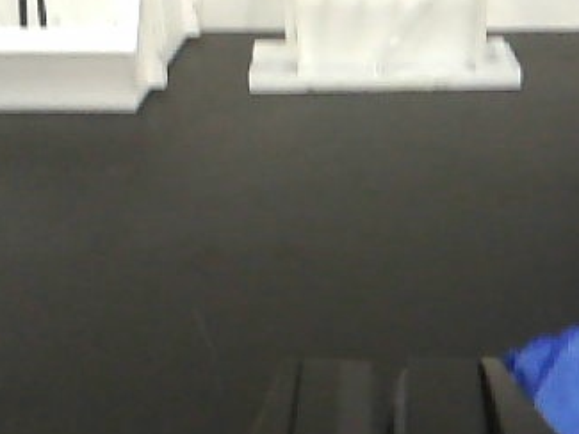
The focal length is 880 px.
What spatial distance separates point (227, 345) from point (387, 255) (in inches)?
4.36

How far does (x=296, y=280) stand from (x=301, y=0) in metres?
0.312

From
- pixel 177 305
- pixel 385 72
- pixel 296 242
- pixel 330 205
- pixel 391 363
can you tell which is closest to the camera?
pixel 391 363

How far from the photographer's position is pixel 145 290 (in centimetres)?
47.2

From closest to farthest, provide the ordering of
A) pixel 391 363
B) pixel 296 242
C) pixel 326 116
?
1. pixel 391 363
2. pixel 296 242
3. pixel 326 116

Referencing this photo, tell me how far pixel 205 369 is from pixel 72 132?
303 millimetres

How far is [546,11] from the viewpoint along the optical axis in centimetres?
82.6

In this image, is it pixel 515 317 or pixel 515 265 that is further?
pixel 515 265

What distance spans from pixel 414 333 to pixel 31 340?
0.597 ft

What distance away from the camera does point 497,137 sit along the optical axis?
615 millimetres

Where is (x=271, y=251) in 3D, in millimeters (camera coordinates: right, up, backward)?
(-10, -19, -498)

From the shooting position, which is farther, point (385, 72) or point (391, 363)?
point (385, 72)

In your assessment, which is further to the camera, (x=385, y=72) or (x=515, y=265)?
(x=385, y=72)

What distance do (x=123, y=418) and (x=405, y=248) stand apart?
0.183 metres

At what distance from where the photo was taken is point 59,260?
504 mm

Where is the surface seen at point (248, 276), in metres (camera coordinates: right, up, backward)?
(-0.021, -0.032, -0.478)

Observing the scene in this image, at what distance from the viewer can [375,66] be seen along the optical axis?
72.4cm

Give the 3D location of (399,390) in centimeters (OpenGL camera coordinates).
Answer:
(1.3, -2.1, -10.7)

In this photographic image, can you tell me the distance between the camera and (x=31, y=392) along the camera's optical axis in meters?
0.407

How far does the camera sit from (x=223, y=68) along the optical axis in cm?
76.7

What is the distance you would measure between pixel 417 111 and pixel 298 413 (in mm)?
584

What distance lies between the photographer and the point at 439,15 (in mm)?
701

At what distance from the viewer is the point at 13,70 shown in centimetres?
67.6
